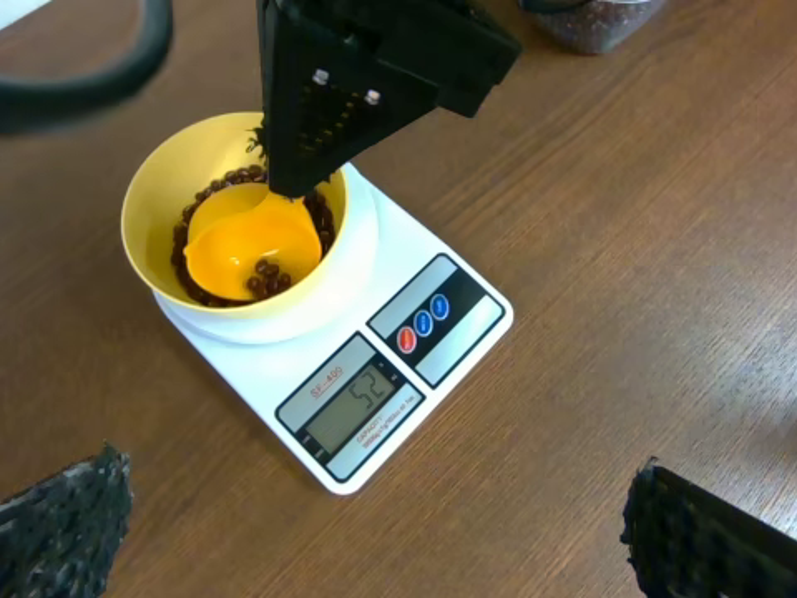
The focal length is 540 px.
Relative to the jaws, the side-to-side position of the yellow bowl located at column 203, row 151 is 11 cm left.
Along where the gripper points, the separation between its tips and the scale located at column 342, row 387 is 18 cm.
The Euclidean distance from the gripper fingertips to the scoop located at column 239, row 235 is 19 cm.
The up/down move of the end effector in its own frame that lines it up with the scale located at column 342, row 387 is 11 cm down.
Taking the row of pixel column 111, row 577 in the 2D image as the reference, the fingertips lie above it.
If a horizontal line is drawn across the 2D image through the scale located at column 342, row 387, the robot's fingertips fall below it.
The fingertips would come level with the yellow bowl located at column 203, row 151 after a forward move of 25 cm.
